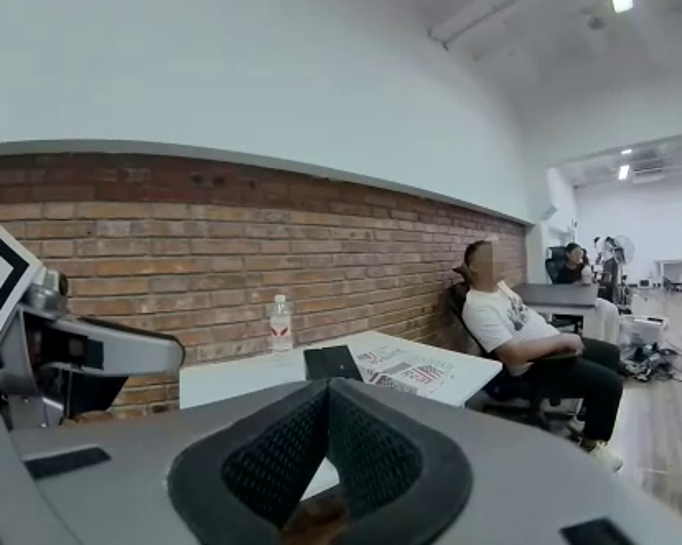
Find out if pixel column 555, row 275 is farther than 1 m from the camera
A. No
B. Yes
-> B
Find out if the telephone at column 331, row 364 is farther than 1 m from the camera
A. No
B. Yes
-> A
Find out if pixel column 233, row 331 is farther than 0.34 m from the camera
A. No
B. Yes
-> B
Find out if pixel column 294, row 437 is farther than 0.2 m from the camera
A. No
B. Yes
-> A
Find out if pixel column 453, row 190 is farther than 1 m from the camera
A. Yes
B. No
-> A
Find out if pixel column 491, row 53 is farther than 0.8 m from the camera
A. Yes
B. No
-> A
